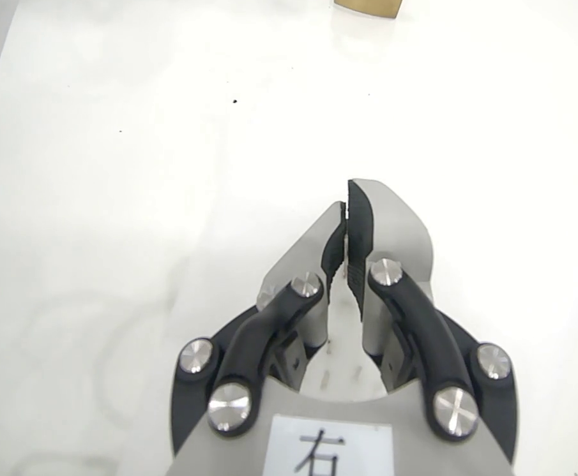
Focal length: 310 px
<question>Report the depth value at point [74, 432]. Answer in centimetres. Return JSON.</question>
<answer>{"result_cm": 16.6}</answer>
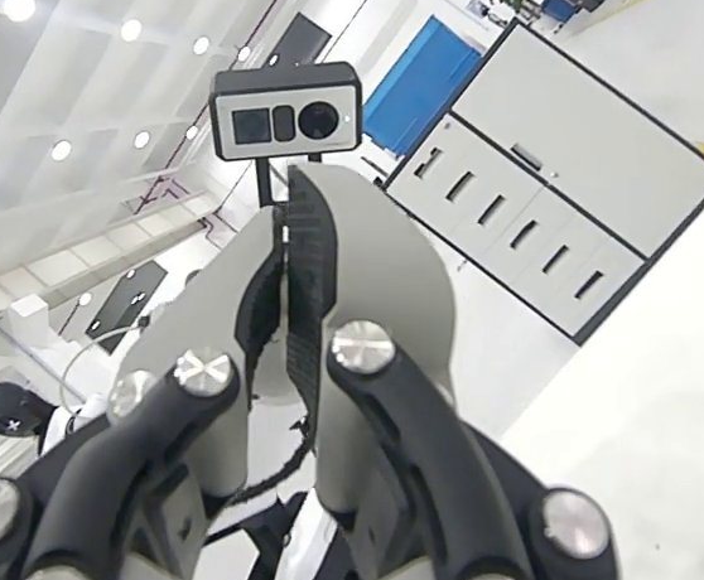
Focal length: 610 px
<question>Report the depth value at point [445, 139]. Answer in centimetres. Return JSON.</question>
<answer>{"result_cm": 193.7}</answer>
